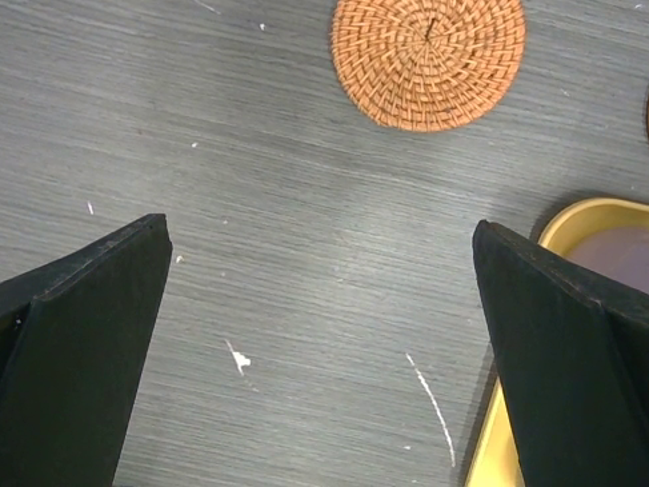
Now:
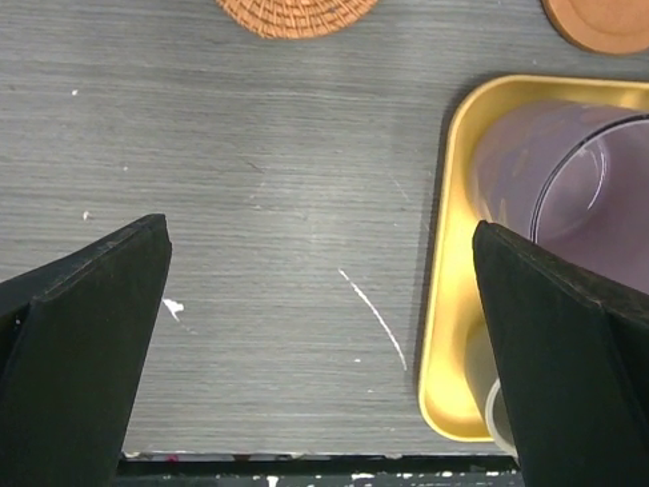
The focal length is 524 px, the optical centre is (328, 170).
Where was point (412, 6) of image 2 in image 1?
[522, 117]
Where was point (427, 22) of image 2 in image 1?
[534, 133]
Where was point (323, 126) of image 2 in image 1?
[417, 214]
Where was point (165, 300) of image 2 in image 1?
[235, 353]
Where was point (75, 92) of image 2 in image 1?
[194, 145]
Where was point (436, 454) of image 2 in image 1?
out of view
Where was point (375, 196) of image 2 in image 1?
[454, 290]
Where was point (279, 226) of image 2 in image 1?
[357, 301]
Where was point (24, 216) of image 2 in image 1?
hidden
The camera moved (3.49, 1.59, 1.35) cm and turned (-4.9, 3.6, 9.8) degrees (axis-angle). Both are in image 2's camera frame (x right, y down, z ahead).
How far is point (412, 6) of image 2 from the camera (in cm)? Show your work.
Same point in image 1: (522, 117)
Lens distortion: small
Corrected for the turn = (522, 117) rotated by (4.9, -3.6, -9.8) degrees = (473, 43)
Parallax in x = 473 - 412 = 61 px
Pixels from centre = 473 - 328 = 145 px
Depth = (focal length × move right - pixels from centre × move ahead) / parallax = (524 × 3.49 - 145 × 1.35) / 61 = (1828.76 - 195.75) / 61 = 1633.01 / 61 = 26.8 cm
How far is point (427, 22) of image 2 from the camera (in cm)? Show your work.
Same point in image 1: (534, 133)
Lens distortion: small
Corrected for the turn = (534, 133) rotated by (4.9, -3.6, -9.8) degrees = (486, 58)
Parallax in x = 486 - 427 = 59 px
Pixels from centre = 486 - 328 = 158 px
Depth = (focal length × move right - pixels from centre × move ahead) / parallax = (524 × 3.49 - 158 × 1.35) / 59 = (1828.76 - 213.3) / 59 = 1615.46 / 59 = 27.4 cm
